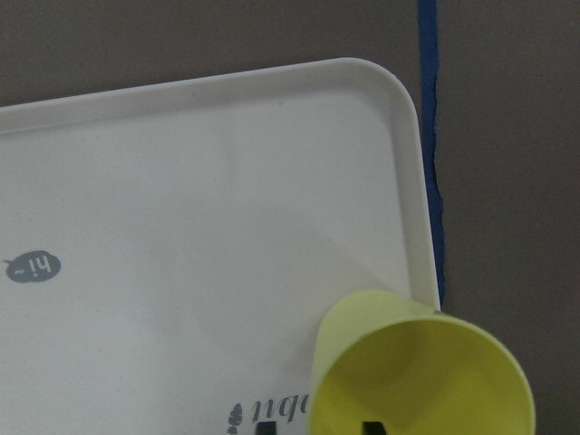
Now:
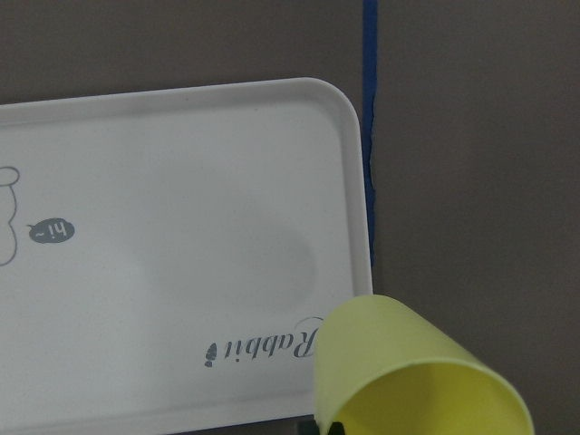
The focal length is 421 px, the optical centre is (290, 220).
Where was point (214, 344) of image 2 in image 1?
[238, 405]
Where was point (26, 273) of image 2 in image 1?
[5, 320]
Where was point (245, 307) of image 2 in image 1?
[276, 357]
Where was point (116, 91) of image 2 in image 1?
[106, 88]
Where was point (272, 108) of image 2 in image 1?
[302, 100]
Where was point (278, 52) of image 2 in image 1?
[308, 27]
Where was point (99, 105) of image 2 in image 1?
[84, 107]
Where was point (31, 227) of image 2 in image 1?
[8, 263]
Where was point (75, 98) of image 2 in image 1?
[55, 99]
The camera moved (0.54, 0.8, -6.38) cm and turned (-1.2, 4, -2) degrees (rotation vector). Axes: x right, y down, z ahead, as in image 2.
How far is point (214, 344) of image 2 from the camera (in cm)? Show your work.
Same point in image 1: (238, 405)
Lens distortion: small
Corrected for the turn = (238, 405) rotated by (1.2, -4, 2) degrees = (202, 394)
Shift in y = 394 - 344 = 50 px
Pixels from centre = 394 - 220 = 174 px
Depth = (focal length * move down - pixels from centre * move ahead) / shift = (421 * 0.8 - 174 * (-6.38)) / 50 = (336.8 - (-1110.12)) / 50 = 1446.92 / 50 = 28.9 cm
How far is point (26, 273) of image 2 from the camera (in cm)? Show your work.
Same point in image 1: (5, 320)
Lens distortion: small
Corrected for the turn = (5, 320) rotated by (1.2, -4, 2) degrees = (-42, 305)
Shift in x = -42 - 26 = -68 px
Pixels from centre = -42 - 290 = -332 px
Depth = (focal length * move right - pixels from centre * move ahead) / shift = (421 * 0.54 - (-332) * (-6.38)) / (-68) = (227.34 - 2118.16) / (-68) = -1890.82 / (-68) = 27.8 cm
